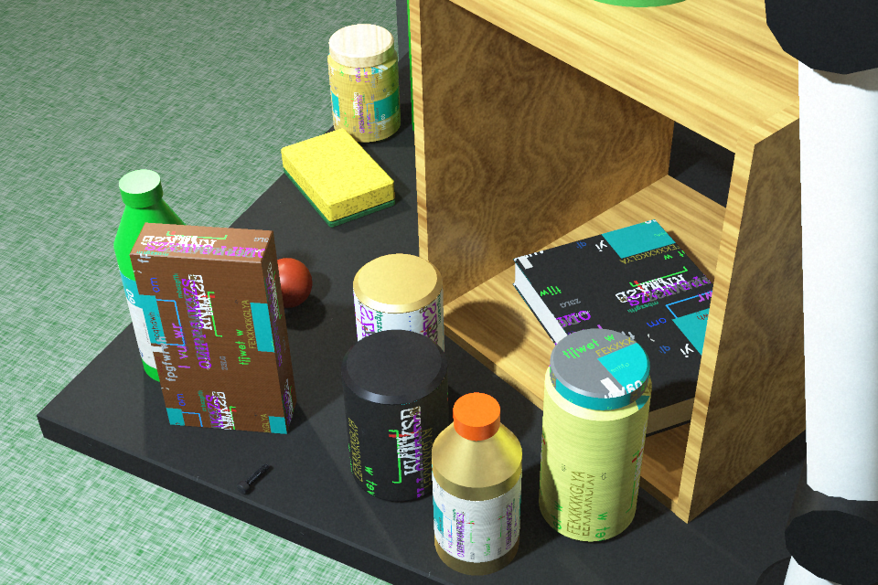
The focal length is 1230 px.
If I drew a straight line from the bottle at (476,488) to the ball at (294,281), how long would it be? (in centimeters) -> 31.8
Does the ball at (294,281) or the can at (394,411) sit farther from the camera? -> ball
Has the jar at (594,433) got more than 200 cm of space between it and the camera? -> No.
